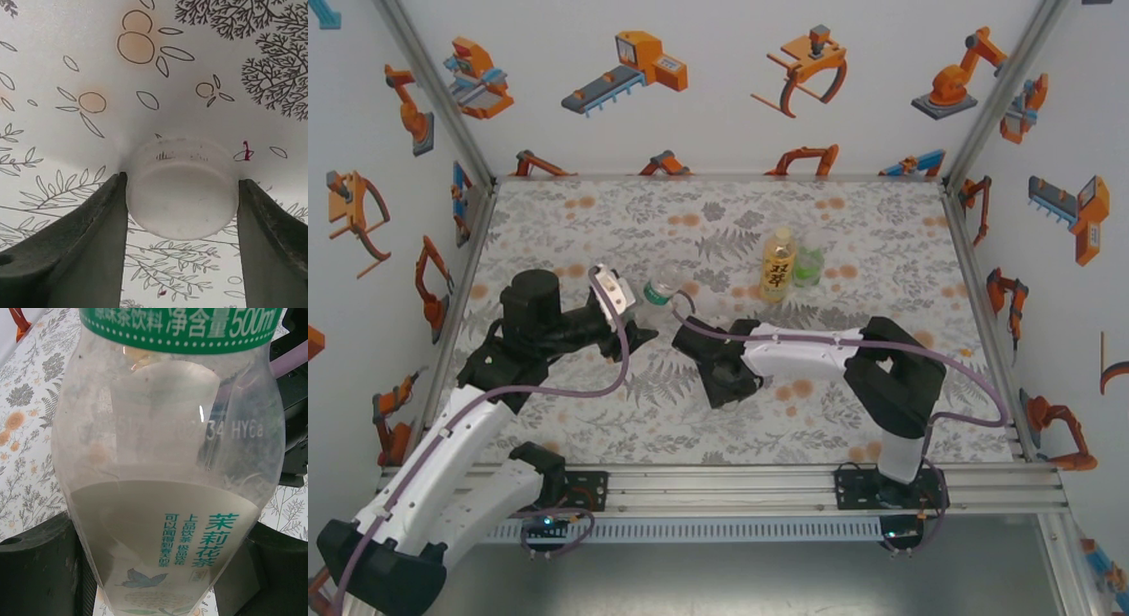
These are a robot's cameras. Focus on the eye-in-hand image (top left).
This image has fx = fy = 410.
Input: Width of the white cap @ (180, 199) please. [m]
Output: 0.04 metres
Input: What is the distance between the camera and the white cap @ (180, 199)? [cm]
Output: 14 centimetres
